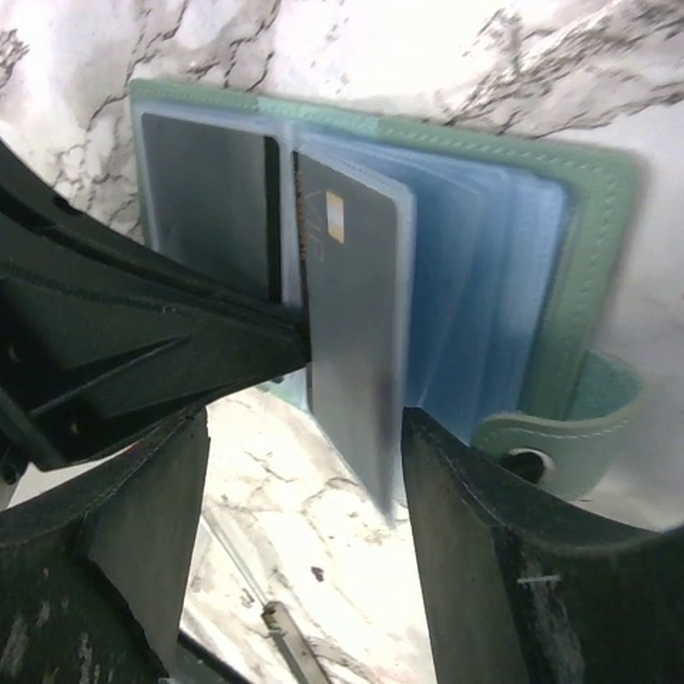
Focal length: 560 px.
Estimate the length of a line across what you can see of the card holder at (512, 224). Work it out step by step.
Real size ≈ 10.1 cm
Edges: (350, 464), (405, 121)
Size in pixels = √((405 - 350)² + (464 - 121)²) = 347 px
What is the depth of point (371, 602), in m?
0.229
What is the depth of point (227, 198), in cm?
17.4
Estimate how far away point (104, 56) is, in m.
0.200
